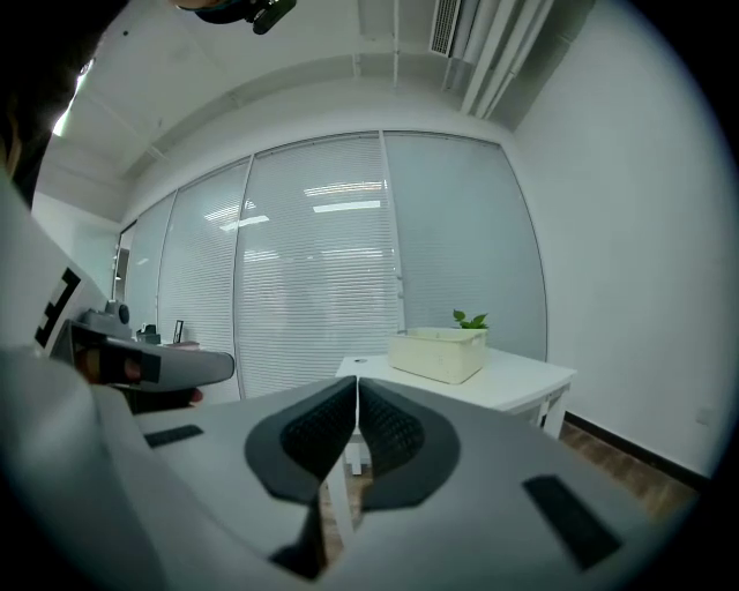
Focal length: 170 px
Question: dist the basket @ 438,351 to point 316,283? A rough figure will do.
Answer: 0.75 m.

Question: Which one is closer up, point 316,283 or the basket @ 438,351?
Answer: The basket @ 438,351.

Question: What's the z-distance of point 387,291 from the camera? A rough figure will do.
Answer: 0.98 m.

Question: please estimate depth for point 313,324
A rough figure will do.
Answer: 0.98 m.

Question: Looking at this photo, what's the depth of point 262,169? A rough figure will do.
Answer: 1.10 m.

